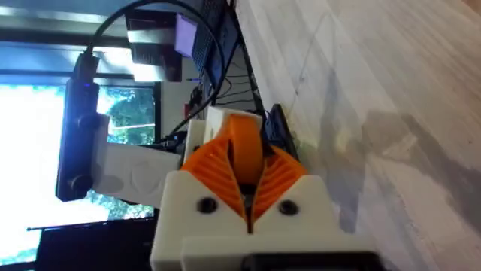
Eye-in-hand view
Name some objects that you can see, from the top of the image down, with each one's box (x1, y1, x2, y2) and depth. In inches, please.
1. black monitor: [126, 9, 183, 82]; 74.3 in
2. purple box: [175, 14, 198, 57]; 69.2 in
3. black plastic part: [56, 53, 99, 201]; 11.1 in
4. black plastic part: [197, 197, 218, 214]; 4.6 in
5. black plastic part: [278, 199, 299, 216]; 4.5 in

